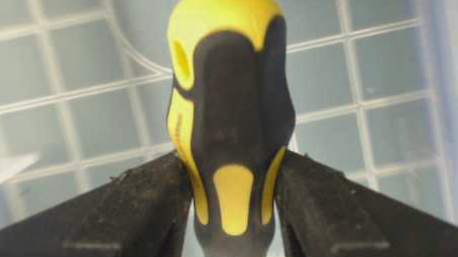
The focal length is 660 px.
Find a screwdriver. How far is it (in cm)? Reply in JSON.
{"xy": [233, 56], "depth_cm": 11.1}
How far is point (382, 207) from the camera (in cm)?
10.8
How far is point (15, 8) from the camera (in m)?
0.224
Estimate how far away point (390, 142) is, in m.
0.234
